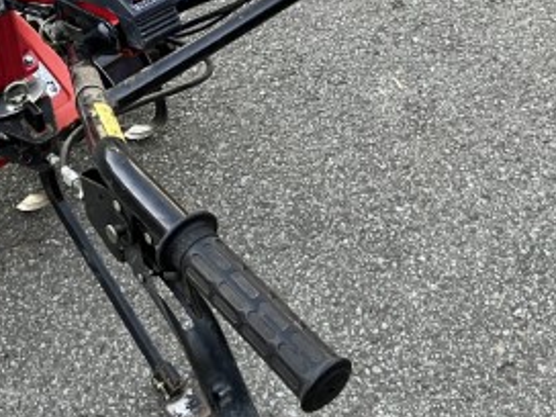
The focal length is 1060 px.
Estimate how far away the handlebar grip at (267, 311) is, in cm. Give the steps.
Endpoints: (178, 237), (337, 396)
Real span: about 13.0 cm
Apparent span = sqrt((337 - 178)^2 + (396 - 237)^2) = 225 px
Depth = focal length * real span / apparent span = 1060 * 13.0 / 225 = 61.2 cm
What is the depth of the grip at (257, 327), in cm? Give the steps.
Endpoints: (188, 231), (337, 397)
Real span: about 12.9 cm
Apparent span = sqrt((337 - 188)^2 + (397 - 231)^2) = 223 px
Depth = focal length * real span / apparent span = 1060 * 12.9 / 223 = 61.3 cm
